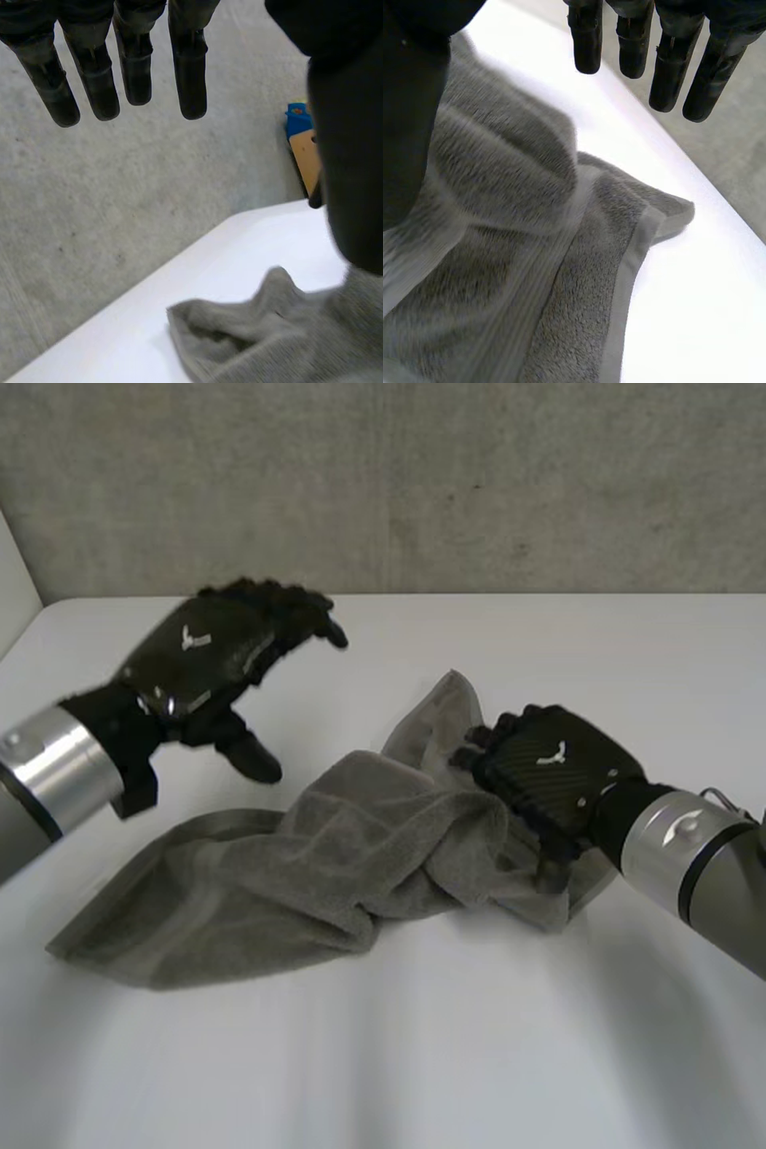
pixel (320, 252) range from camera: 50 cm
distance between pixel (28, 174) and pixel (195, 242): 46 cm
pixel (93, 126) to pixel (78, 221) straight line: 23 cm
